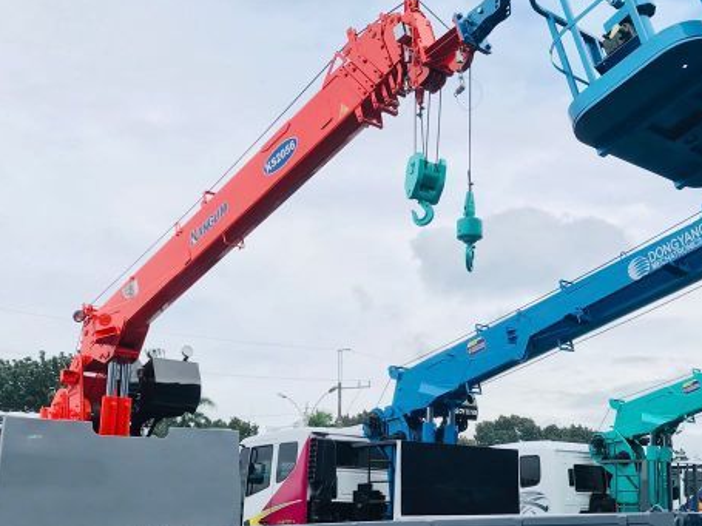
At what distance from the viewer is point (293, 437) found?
14.9 m

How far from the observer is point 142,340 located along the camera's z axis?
12339 millimetres

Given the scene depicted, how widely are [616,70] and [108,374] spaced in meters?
7.29

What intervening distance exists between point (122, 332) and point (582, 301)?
580 centimetres

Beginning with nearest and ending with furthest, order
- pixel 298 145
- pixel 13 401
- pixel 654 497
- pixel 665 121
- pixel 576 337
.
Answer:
pixel 665 121 < pixel 298 145 < pixel 576 337 < pixel 654 497 < pixel 13 401

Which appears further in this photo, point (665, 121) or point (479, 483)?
point (479, 483)

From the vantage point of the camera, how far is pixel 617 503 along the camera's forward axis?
18.3m

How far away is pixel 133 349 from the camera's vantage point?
1232cm

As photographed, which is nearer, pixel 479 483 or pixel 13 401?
pixel 479 483

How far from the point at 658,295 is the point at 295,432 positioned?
5410 mm

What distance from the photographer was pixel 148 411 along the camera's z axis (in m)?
11.7

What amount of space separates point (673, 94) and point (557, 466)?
1222 cm

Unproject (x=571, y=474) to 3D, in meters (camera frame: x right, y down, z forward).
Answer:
(3.95, 3.79, 18.32)

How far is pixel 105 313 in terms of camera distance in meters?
12.4

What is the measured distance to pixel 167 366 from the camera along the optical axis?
38.3ft

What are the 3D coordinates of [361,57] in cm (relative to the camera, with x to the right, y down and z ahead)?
(11, -196, 1018)

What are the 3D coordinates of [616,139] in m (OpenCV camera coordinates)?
(1.89, -0.88, 7.42)

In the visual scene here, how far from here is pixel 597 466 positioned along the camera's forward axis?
18686mm

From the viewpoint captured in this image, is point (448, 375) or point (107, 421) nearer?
point (107, 421)

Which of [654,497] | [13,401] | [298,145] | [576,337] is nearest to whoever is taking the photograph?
[298,145]

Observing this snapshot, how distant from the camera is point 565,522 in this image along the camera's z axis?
4.61m

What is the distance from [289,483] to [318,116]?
6.06m

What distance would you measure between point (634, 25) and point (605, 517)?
3951 millimetres
